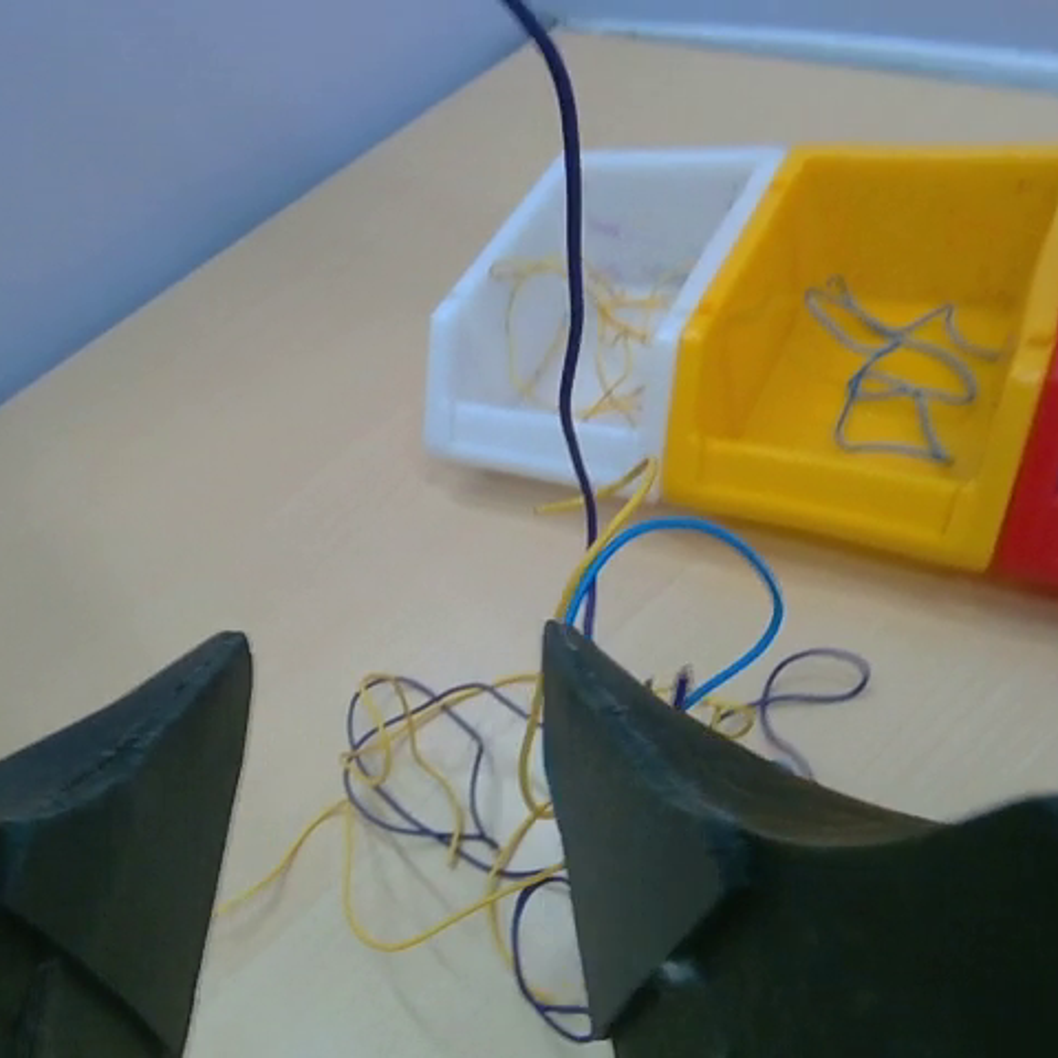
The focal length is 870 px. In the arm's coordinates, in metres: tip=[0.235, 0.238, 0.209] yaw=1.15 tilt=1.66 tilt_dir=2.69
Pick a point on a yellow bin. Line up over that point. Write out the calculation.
Yellow bin: pixel (805, 428)
Spot straight below the gripper: (597, 994)
Error right in the picture ~ 0.128 m
Error up in the picture ~ 0.215 m
Picture right, in the arm's axes = (cos(yaw), sin(yaw)) = (cos(1.15), sin(1.15)) = (0.408, 0.913)
Picture up, in the arm's axes = (-sin(yaw), cos(yaw)) = (-0.913, 0.408)
Move = error right * picture right + error up * picture up = 0.128 * (0.408, 0.913) + 0.215 * (-0.913, 0.408) = (-0.144, 0.205) m
New position = tip + move = (0.235, 0.238) + (-0.144, 0.205) = (0.091, 0.443) m
Length of the move = sqrt((-0.144)**2 + 0.205**2) = 0.251 m
Lined up before moving (within 0.02 m)? 0.251 >= 0.02, so no
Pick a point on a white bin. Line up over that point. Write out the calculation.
White bin: pixel (664, 210)
Spot straight below the gripper: (597, 994)
Error right in the picture ~ 0.099 m
Error up in the picture ~ 0.345 m
Picture right, in the arm's axes = (cos(yaw), sin(yaw)) = (cos(1.15), sin(1.15)) = (0.408, 0.913)
Picture up, in the arm's axes = (-sin(yaw), cos(yaw)) = (-0.913, 0.408)
Move = error right * picture right + error up * picture up = 0.099 * (0.408, 0.913) + 0.345 * (-0.913, 0.408) = (-0.275, 0.231) m
New position = tip + move = (0.235, 0.238) + (-0.275, 0.231) = (-0.040, 0.469) m
Length of the move = sqrt((-0.275)**2 + 0.231**2) = 0.359 m
Lined up before moving (within 0.02 m)? 0.359 >= 0.02, so no
